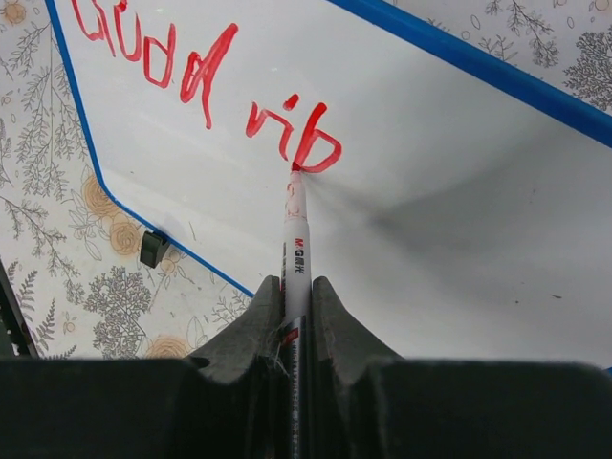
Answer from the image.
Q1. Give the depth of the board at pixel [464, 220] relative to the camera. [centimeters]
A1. About 15.3 centimeters from the camera.

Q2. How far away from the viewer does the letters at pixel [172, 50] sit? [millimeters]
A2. Estimated at 176 millimeters.

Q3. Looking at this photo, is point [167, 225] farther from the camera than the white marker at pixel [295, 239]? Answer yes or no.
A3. yes

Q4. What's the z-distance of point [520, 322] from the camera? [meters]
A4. Its depth is about 0.170 meters.

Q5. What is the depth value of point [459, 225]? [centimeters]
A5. 15.5 centimeters from the camera.

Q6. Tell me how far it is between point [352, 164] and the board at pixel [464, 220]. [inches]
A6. The distance is about 1.8 inches.

